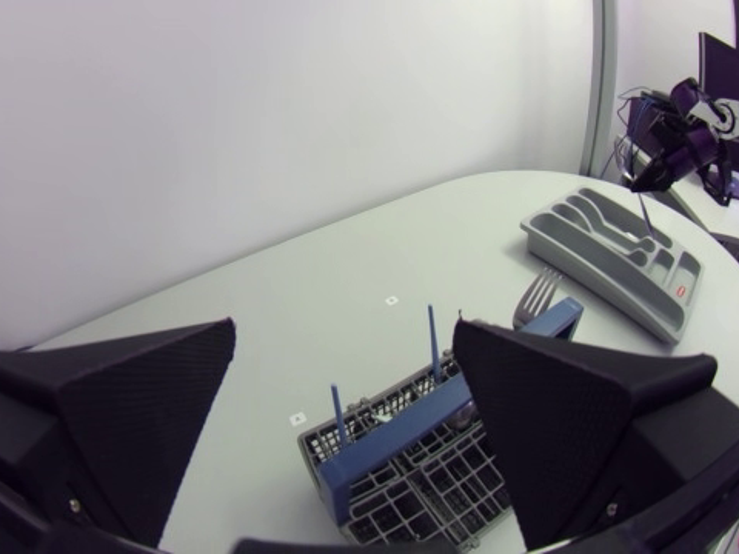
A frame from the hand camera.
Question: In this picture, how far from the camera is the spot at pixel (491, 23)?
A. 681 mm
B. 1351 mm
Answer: A.

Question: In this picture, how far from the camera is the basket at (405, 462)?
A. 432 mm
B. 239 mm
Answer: B.

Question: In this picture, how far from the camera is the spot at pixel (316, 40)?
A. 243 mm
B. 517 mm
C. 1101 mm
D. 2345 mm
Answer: B.

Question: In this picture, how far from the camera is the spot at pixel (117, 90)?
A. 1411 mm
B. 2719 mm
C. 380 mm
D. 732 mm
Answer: C.

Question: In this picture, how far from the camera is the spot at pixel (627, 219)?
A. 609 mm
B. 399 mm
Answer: A.

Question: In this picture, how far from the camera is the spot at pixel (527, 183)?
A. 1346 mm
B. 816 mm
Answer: B.

